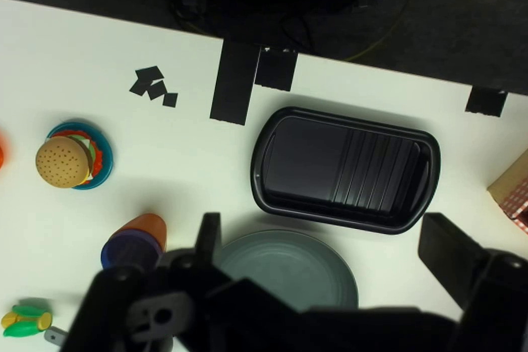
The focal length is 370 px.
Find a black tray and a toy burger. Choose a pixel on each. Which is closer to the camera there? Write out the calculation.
Black tray: at (345, 170), depth ≈ 53.1 cm
Toy burger: at (74, 158), depth ≈ 47.3 cm
Depths: 47.3 < 53.1
Answer: toy burger
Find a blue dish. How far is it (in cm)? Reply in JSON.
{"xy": [80, 126], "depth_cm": 50.9}
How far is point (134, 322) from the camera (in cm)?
10.1
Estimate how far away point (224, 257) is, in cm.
56.7
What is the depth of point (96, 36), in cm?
48.1
